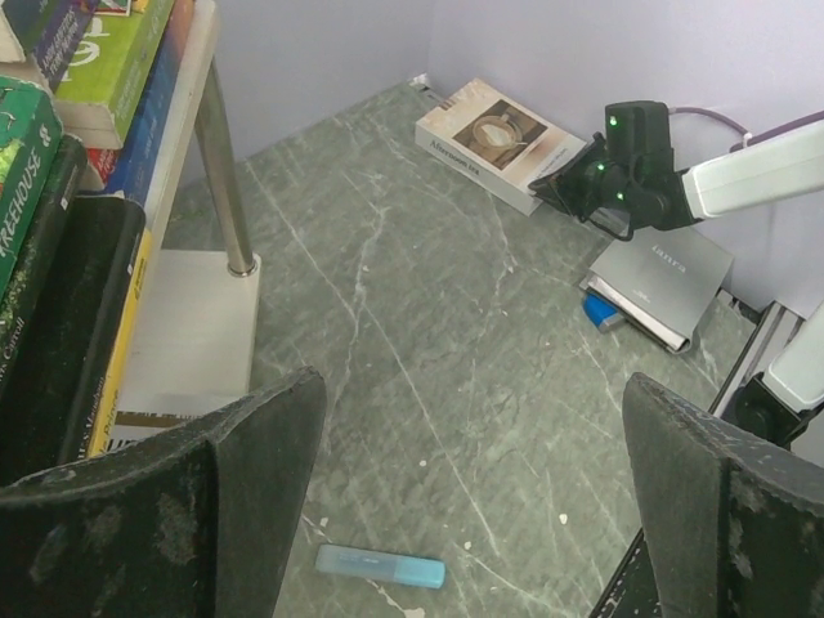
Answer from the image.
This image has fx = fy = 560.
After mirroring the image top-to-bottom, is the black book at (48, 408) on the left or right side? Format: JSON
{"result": "left"}
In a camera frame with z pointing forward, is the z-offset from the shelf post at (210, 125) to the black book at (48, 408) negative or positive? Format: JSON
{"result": "negative"}
